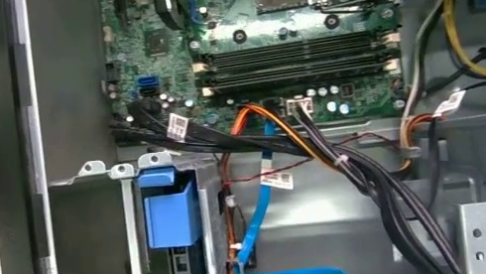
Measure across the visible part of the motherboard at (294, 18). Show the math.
Physical size ≈ 25.2 cm
Edges: (102, 18), (400, 18)
Apparent size = 400 - 102 = 298 px
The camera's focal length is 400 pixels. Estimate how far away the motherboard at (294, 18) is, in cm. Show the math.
Depth = focal length · physical size / apparent size = 400 · 25.2 / 298 = 33.8 cm
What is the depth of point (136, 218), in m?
0.207
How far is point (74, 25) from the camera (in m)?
0.288
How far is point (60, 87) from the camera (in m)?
0.245
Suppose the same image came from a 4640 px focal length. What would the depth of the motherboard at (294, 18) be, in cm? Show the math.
Depth = focal length · physical size / apparent size = 4640 · 25.2 / 298 = 392.4 cm
